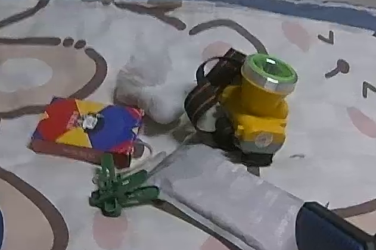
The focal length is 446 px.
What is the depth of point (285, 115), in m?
0.403
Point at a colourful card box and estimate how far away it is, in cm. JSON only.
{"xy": [87, 129], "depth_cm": 39.3}
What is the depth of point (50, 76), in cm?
45.4
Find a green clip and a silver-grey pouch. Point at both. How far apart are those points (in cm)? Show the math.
Green clip: pixel (121, 189), depth: about 35.0 cm
Silver-grey pouch: pixel (227, 203), depth: about 34.2 cm
Gap in the image plane: about 8.4 cm
Depth gap = 35.0 - 34.2 = 0.8 cm
Distance = sqrt(gap in the image plane^2 + depth gap^2) = sqrt(8.4^2 + 0.8^2) = 8.4 cm
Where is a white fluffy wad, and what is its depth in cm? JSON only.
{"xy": [150, 78], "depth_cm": 42.7}
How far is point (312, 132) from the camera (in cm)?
43.3
